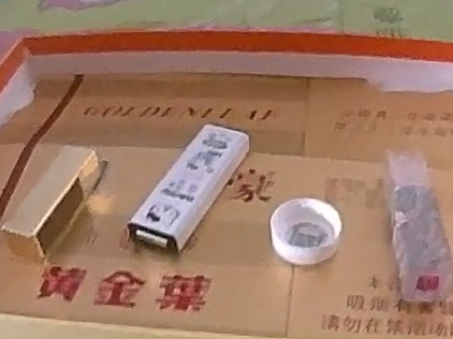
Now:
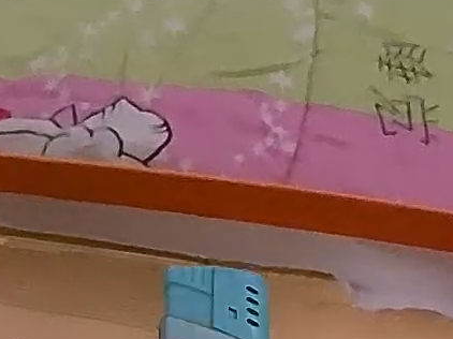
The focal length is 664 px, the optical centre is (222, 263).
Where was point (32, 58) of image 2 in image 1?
[190, 22]
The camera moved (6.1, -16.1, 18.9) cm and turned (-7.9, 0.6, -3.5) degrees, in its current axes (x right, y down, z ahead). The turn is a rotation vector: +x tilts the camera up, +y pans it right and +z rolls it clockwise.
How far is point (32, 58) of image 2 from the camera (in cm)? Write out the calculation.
In image 1: (190, 22)
Lens distortion: too large to triangulate
Depth ~ 25.1 cm
